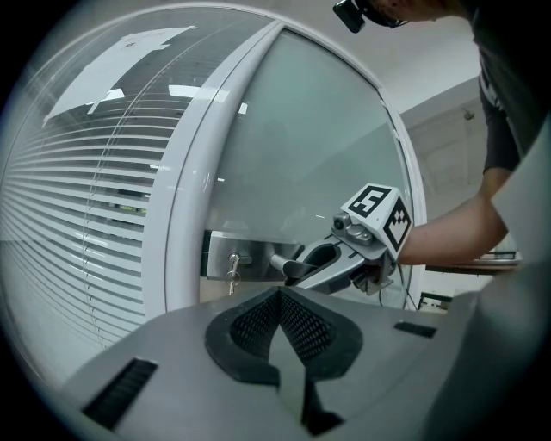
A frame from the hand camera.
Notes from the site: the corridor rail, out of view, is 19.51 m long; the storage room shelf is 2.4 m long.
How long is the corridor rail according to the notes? The corridor rail is 19.51 m long.
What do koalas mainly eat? Koalas mainly eat eucalyptus leaves.
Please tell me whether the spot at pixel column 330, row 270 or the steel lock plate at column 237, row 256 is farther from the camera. The steel lock plate at column 237, row 256.
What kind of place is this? Indoors, at a frosted glass door
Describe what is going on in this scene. A person's arm reaches in from the right with a grey gripper-like device that carries black-and-white square markers, and it is at the metal handle of a frosted glass door. White blinds hang behind glass on the left, and keys hang from the lock. Another gripper with black textured jaws fills the bottom of the view.
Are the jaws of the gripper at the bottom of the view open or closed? The jaws look closed or nearly so, with their tips meeting.
